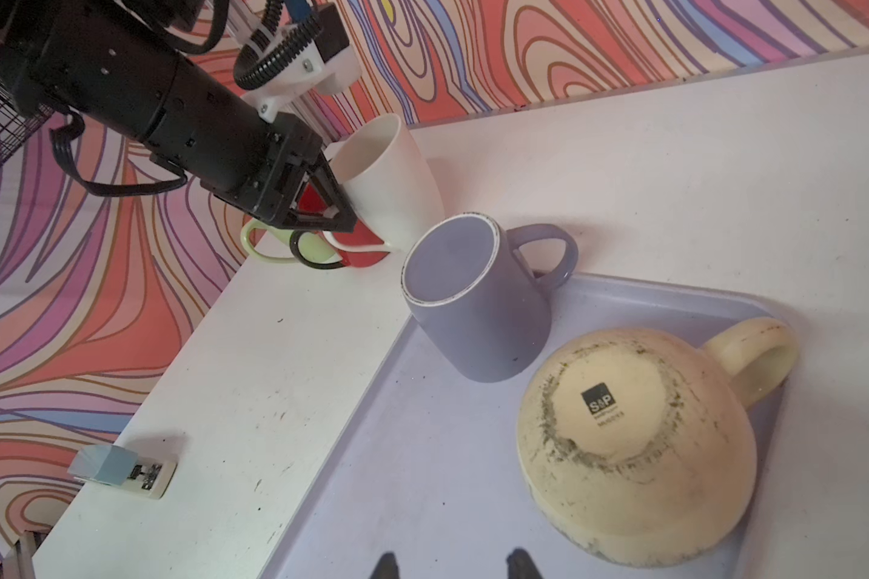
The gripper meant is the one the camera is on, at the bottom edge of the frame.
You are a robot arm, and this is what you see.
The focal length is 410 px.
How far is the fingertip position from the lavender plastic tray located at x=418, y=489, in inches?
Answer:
8.1 in
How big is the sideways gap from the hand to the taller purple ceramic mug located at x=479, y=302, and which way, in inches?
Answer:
0.9 in right
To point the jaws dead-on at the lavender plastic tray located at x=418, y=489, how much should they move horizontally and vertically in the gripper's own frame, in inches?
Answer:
0.7 in left and 5.3 in down
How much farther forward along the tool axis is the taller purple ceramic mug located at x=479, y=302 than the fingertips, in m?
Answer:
0.168 m
